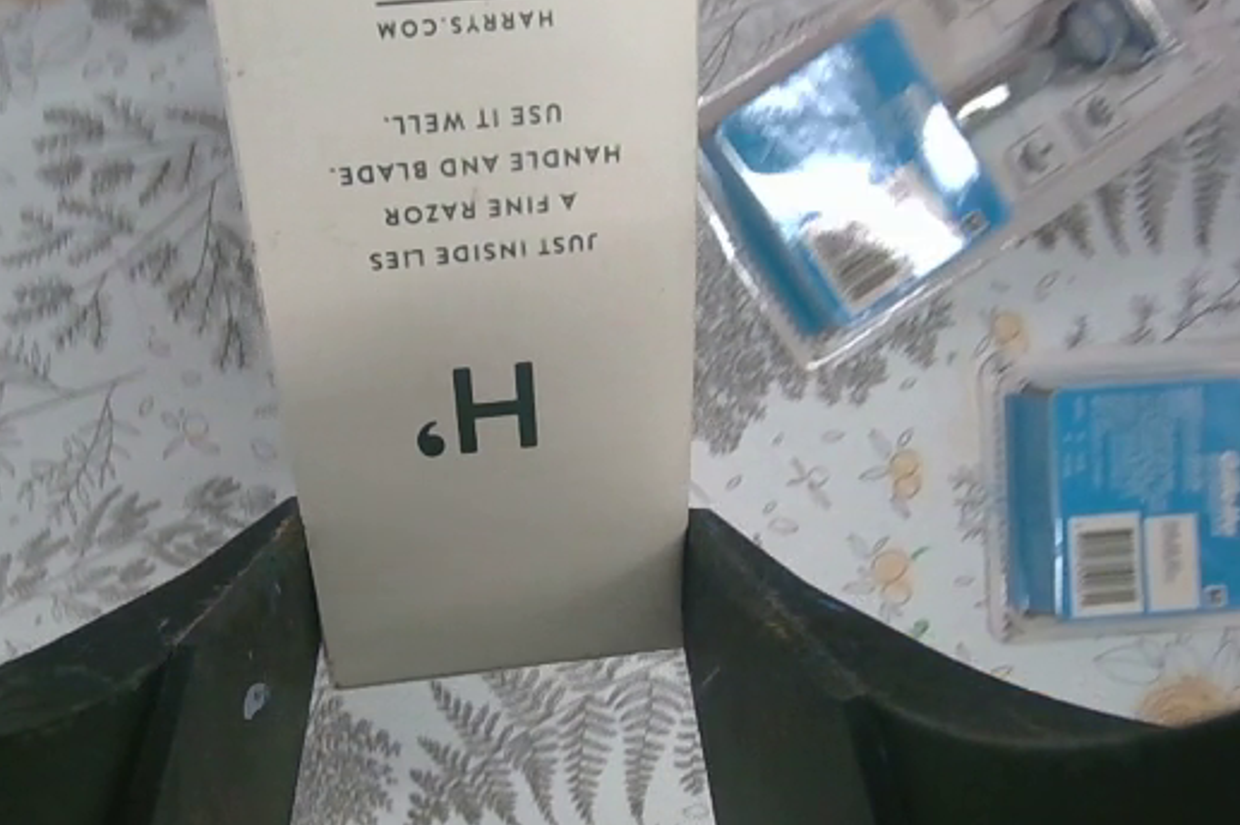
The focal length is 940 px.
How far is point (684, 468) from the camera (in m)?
0.130
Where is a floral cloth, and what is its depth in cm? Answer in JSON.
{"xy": [20, 408], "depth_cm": 31.5}
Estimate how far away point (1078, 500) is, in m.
0.312
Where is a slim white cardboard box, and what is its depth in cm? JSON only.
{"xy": [452, 8], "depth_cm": 10.4}
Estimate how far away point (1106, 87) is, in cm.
32.7
